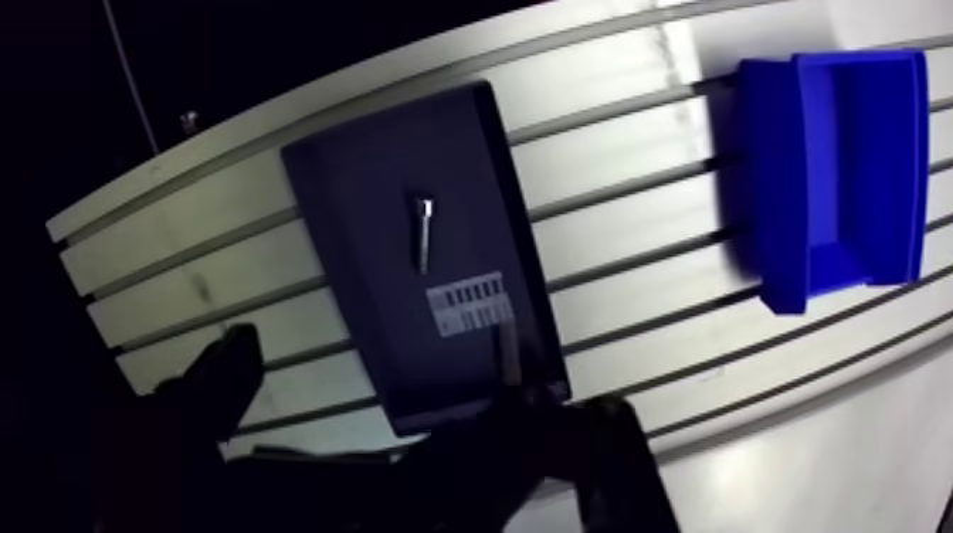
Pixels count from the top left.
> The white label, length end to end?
Best guess, 5.0 cm.
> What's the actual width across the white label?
I'd say 3.5 cm.
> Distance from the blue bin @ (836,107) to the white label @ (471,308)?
Around 29.1 cm, point to point.
